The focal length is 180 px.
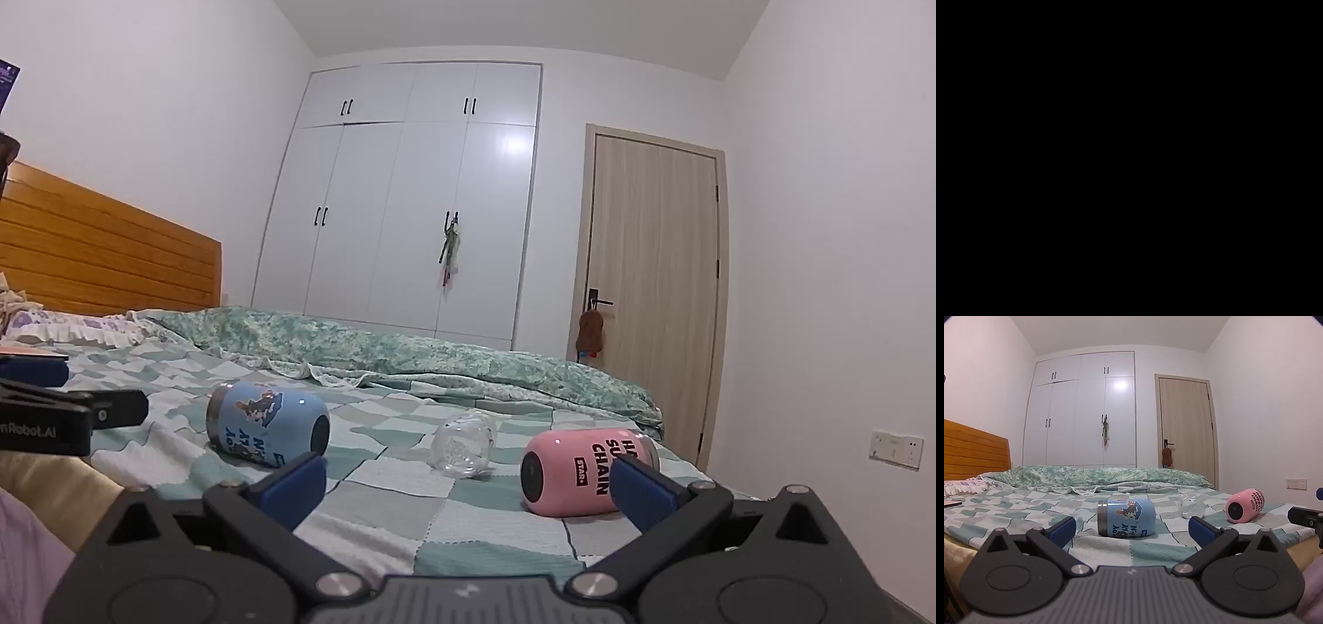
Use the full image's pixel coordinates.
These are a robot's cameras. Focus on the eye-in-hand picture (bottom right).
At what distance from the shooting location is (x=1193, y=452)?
2.41 m

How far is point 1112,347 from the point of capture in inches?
93.60

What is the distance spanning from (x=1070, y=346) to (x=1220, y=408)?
2641 mm

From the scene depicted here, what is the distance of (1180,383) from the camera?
7.917 feet

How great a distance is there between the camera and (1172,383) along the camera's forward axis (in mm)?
2408

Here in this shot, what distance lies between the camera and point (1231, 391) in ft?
6.35

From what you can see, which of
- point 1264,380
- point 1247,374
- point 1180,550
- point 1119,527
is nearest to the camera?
point 1180,550

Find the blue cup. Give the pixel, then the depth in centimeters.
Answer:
(1126,519), 33.0 centimeters

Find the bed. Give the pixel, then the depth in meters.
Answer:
(1015, 505), 0.604 meters

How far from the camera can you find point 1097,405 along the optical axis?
2.36m

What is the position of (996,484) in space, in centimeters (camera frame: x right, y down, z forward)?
(-98.8, 7.7, 99.4)

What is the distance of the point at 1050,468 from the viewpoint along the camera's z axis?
4.445 ft

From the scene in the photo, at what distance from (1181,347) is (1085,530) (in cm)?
321.9

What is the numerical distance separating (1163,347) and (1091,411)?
1665 millimetres

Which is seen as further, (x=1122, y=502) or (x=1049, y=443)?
(x=1049, y=443)

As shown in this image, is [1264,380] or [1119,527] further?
[1264,380]

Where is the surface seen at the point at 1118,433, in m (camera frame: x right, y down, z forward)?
(-0.212, -0.556, 2.369)

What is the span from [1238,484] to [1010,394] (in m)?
3.27

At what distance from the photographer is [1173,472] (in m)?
1.35
